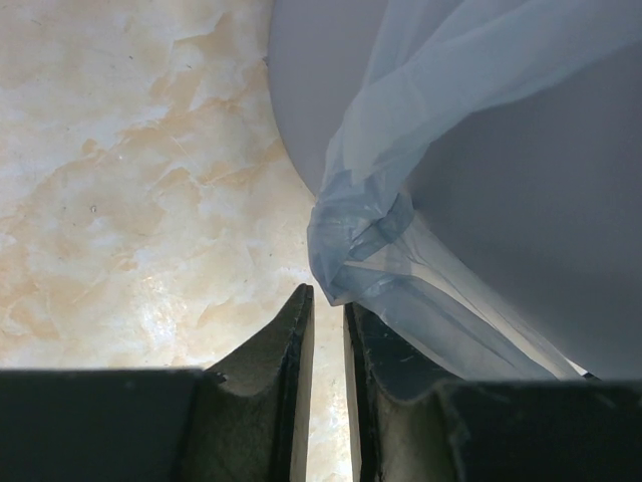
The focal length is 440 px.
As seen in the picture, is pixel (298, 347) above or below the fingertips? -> Below.
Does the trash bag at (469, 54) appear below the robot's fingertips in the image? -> No.
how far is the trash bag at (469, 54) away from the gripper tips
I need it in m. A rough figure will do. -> Around 0.09 m.
